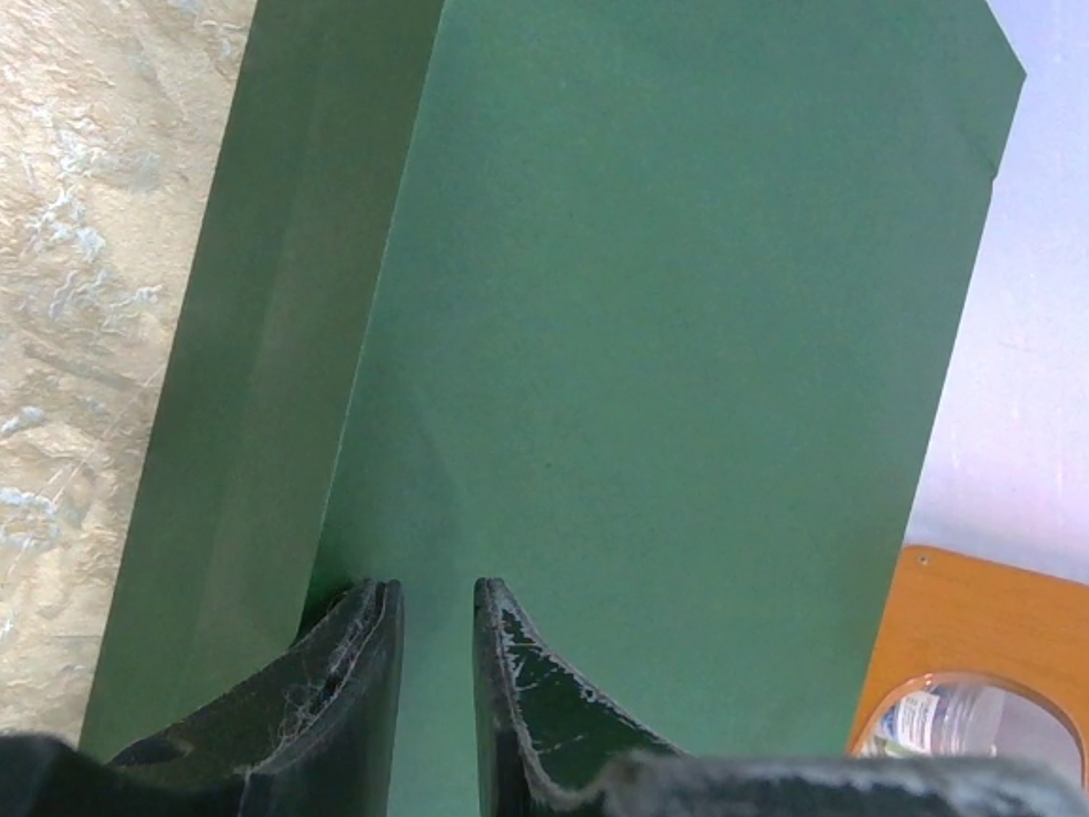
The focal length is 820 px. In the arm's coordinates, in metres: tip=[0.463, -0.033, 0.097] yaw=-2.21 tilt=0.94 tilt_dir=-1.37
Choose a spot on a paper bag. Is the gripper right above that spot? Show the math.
Paper bag: pixel (648, 319)
Going straight down, the gripper lands at: (401, 576)
Error right in the image ~ 0.067 m
Error up in the image ~ 0.047 m
Image right, in the arm's axes = (cos(yaw), sin(yaw)) = (cos(-2.21), sin(-2.21)) = (-0.597, -0.803)
Image up, in the arm's axes = (-sin(yaw), cos(yaw)) = (0.803, -0.597)
Move = error right * image right + error up * image up = 0.067 * (-0.597, -0.803) + 0.047 * (0.803, -0.597) = (-0.002, -0.082) m
New position = tip + move = (0.463, -0.033) + (-0.002, -0.082) = (0.461, -0.115) m
Length of the move = sqrt((-0.002)**2 + (-0.082)**2) = 0.082 m
Lined up (within 0.02 m)? 0.082 >= 0.02, so no
